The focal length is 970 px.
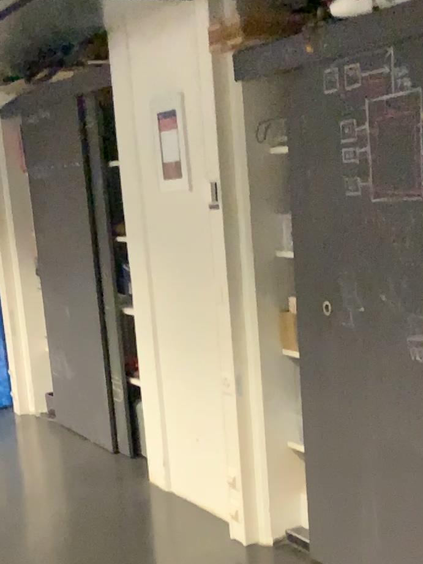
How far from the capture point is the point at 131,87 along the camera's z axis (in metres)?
4.75

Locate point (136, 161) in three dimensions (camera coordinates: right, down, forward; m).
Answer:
(-0.36, -0.57, 4.77)

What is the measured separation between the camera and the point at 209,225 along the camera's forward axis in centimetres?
401

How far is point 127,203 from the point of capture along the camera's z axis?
4.97 meters

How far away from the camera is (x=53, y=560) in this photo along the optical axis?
160 inches

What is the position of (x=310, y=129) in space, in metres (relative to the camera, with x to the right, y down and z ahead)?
(0.35, -0.53, 3.44)

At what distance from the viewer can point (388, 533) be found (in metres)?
3.27

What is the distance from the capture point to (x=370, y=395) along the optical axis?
10.8ft

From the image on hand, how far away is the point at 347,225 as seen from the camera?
3323mm

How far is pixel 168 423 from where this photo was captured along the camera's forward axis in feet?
15.6

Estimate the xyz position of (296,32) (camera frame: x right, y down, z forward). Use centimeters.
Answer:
(31, -90, 364)

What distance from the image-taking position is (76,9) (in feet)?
13.5
